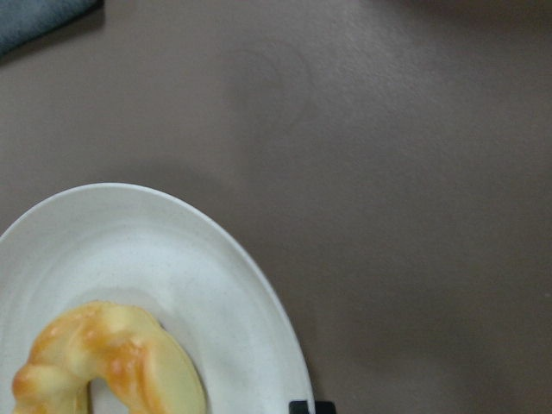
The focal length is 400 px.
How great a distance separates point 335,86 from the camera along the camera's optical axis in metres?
0.197

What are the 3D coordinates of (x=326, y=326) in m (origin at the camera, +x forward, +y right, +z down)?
(0.185, 0.023, 0.056)

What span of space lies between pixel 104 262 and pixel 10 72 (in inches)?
5.98

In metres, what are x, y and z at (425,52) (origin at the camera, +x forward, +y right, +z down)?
(0.187, 0.070, -0.072)

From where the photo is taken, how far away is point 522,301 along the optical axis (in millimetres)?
165

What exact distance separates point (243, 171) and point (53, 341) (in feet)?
0.392

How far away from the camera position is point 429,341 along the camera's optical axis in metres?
0.173

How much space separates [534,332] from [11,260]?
253mm

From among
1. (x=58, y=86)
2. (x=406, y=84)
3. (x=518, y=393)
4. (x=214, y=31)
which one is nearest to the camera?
(x=518, y=393)

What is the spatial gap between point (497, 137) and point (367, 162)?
5.6 cm

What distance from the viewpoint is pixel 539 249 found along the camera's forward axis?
0.166m

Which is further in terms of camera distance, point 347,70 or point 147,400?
point 347,70

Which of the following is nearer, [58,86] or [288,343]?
[288,343]

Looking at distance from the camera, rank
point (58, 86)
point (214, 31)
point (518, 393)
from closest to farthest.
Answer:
point (518, 393), point (214, 31), point (58, 86)

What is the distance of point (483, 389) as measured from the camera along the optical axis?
166 mm

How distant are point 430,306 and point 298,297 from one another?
5.9 centimetres

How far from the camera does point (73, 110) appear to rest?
0.241m

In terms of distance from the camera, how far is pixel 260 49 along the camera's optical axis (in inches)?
8.29

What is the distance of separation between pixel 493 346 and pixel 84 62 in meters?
0.266

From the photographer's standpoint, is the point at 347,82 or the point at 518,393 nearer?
the point at 518,393

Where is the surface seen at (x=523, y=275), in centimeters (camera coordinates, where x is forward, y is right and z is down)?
(16.6, 10.3, 2.9)

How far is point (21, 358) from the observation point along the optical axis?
0.712 ft

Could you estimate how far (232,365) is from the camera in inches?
7.30
